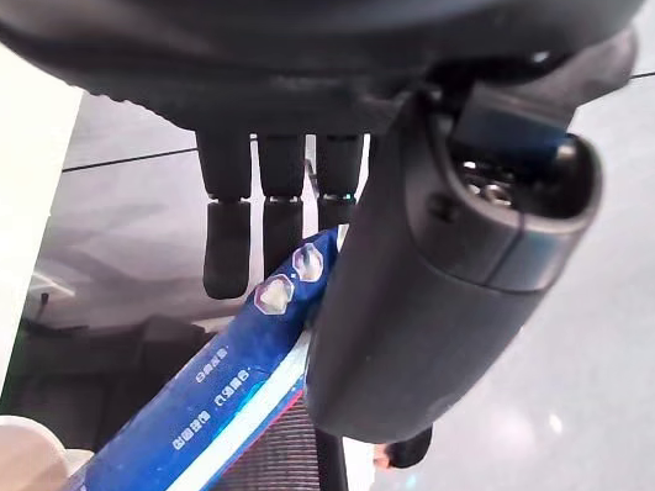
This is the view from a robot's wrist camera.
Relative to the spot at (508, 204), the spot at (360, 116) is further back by 2.3 cm.
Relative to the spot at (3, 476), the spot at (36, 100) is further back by 19.3 cm.
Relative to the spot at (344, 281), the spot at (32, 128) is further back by 24.1 cm.
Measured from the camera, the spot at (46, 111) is 32.7 cm away.
